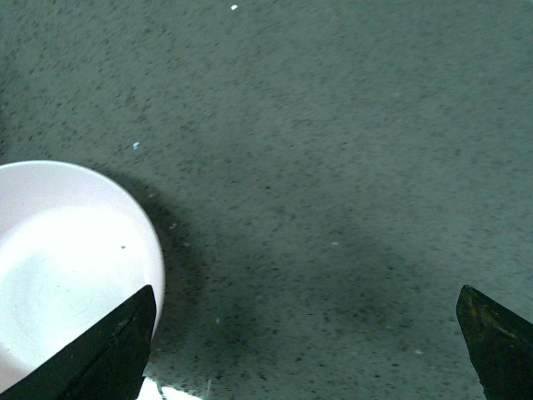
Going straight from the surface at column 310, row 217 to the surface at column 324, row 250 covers 2.3 cm.
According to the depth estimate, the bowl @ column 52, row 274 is 20.7 cm from the camera.
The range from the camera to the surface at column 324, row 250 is 23.0 cm.
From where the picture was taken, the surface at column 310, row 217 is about 23.6 cm away.
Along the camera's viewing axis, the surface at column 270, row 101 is 26.1 cm out.
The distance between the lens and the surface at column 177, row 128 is 24.9 cm.
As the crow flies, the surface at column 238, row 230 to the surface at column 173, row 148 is 7.0 cm.
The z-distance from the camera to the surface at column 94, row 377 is 6.9 cm.
